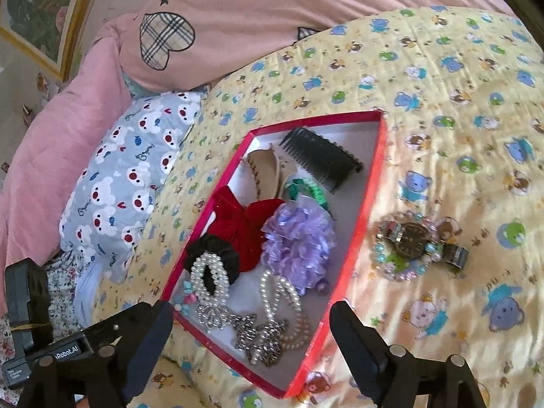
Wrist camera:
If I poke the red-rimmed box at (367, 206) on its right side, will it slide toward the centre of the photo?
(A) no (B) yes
(B) yes
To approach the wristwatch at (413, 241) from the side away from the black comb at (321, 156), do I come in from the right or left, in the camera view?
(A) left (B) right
(B) right
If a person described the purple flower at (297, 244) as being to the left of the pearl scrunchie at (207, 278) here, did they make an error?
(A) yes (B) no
(A) yes
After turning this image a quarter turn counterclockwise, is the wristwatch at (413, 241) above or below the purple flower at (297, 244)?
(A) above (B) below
(A) above
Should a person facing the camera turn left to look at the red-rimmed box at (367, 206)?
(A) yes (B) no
(A) yes
